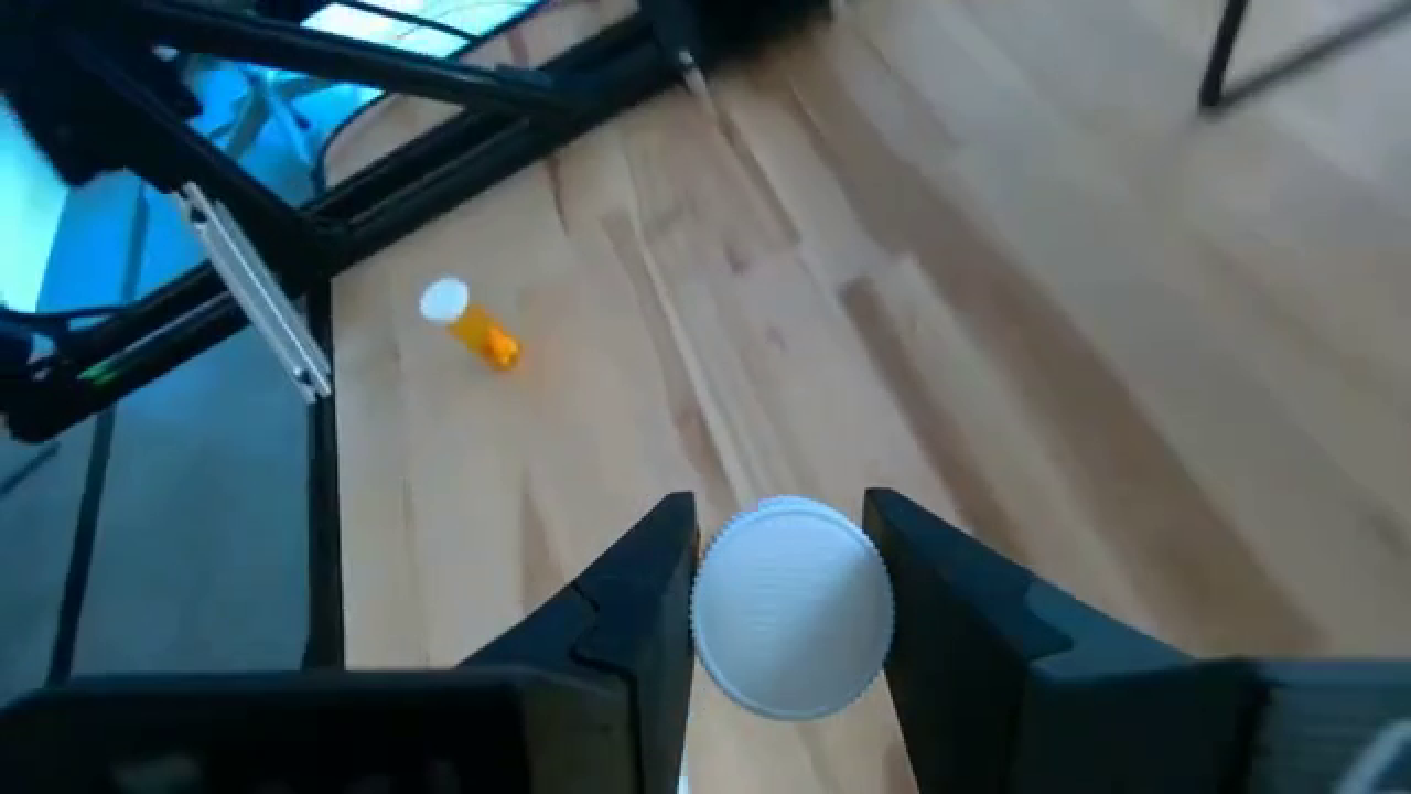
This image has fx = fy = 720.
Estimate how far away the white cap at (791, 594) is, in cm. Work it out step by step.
True size ≈ 2.7 cm
Endpoints: (791, 497), (791, 717)
Apparent size = 717 - 497 = 220 px
Distance from the camera = focal length * true size / apparent size = 720 * 2.7 / 220 = 8.8 cm
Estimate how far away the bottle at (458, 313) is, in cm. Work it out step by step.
True size ≈ 6.6 cm
Endpoints: (429, 284), (512, 367)
Apparent size = sqrt((512 - 429)^2 + (367 - 284)^2) = 117 px
Distance from the camera = focal length * true size / apparent size = 720 * 6.6 / 117 = 40.6 cm
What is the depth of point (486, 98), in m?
0.461
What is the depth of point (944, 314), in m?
0.347
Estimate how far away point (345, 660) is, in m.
0.372
